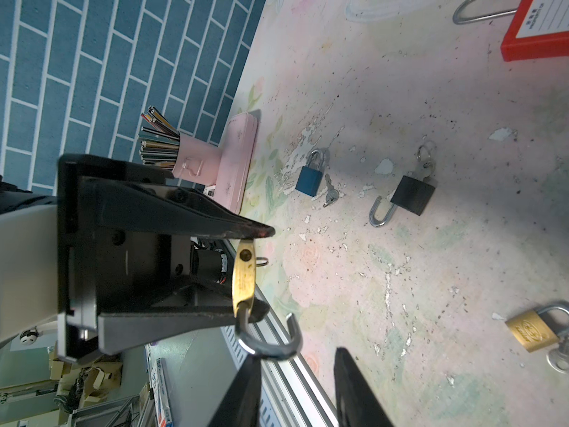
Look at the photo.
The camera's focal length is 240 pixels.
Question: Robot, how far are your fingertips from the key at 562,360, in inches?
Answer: 7.5 in.

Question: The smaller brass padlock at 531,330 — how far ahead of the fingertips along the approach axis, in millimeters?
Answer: 52 mm.

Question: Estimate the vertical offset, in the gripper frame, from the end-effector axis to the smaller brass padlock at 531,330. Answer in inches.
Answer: 1.9 in down.

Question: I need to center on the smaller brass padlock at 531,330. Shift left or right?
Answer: Right.

